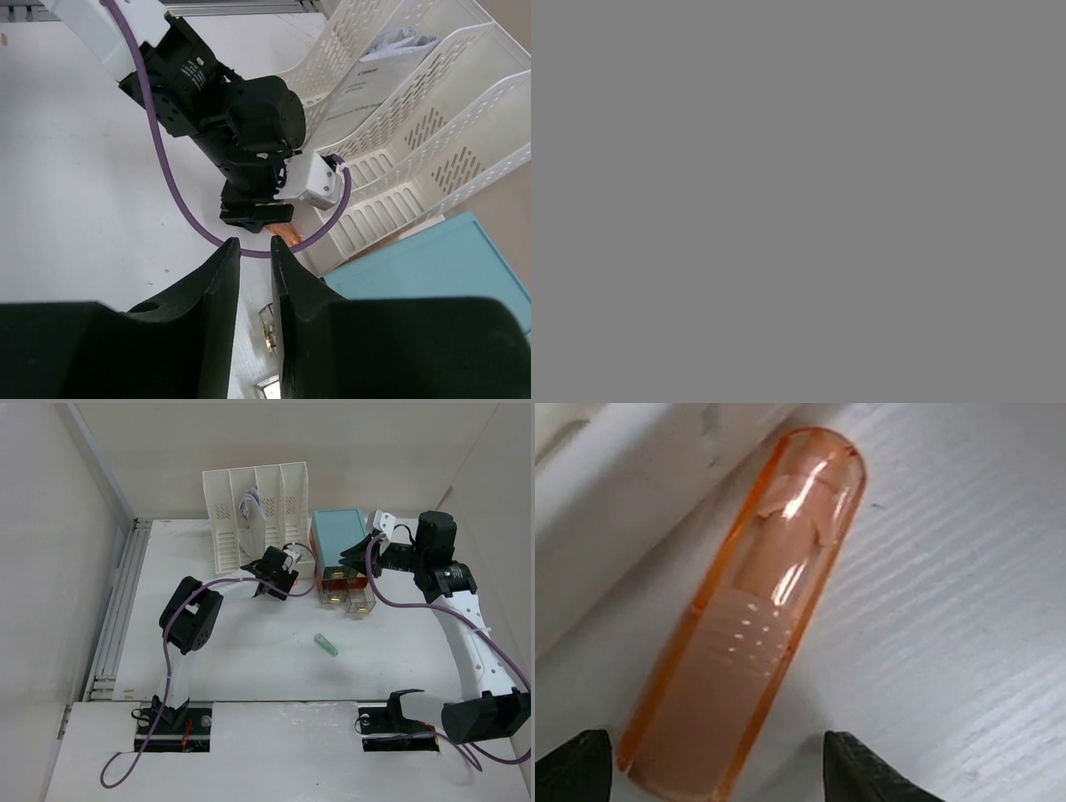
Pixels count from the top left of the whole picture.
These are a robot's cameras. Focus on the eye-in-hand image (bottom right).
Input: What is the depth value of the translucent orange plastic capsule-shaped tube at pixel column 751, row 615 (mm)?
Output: 135 mm
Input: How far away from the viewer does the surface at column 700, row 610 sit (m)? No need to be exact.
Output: 0.14 m
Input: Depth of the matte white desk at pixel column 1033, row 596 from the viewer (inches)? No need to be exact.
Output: 6 in
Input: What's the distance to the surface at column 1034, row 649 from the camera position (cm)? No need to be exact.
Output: 15 cm
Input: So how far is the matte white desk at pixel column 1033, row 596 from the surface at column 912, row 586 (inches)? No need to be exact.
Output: 1 in
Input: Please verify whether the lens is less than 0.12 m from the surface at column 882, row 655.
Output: no
